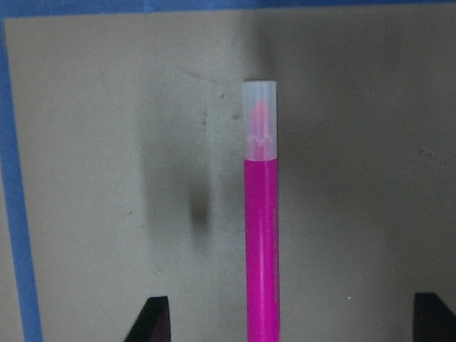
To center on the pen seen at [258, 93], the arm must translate left.
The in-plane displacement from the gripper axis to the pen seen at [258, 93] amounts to 0.012 m to the left and 0.084 m up.
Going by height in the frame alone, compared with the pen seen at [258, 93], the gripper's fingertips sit lower.
